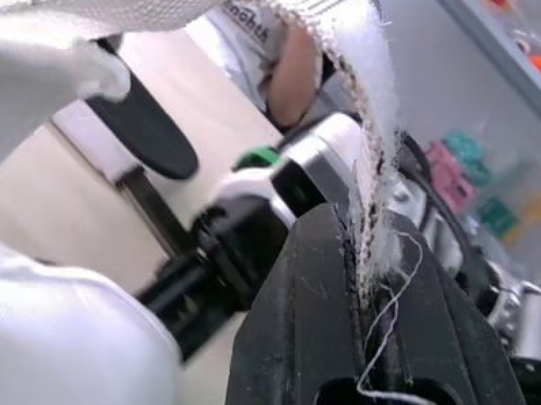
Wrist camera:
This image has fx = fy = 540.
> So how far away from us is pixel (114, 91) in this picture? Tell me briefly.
That's 11.4 cm.
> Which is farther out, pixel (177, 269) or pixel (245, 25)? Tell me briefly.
Pixel (245, 25).
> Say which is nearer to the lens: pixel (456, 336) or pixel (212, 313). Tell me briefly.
I'd say pixel (456, 336).
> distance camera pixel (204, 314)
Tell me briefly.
It's about 22.9 cm away.
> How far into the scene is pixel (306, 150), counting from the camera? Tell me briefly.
I'd estimate 23.3 cm.
